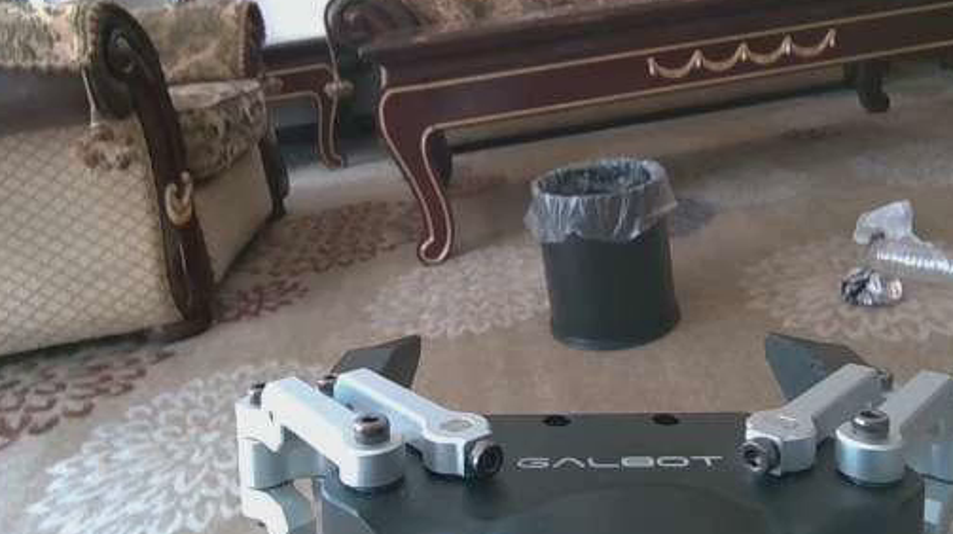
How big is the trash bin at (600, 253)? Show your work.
True size ≈ 33.1 cm
Edge pixels: (599, 162), (603, 349)
Size in pixels = √((603 - 599)² + (349 - 162)²) = 187 px
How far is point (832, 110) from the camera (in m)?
2.67
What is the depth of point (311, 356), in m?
1.33
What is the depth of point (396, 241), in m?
1.90
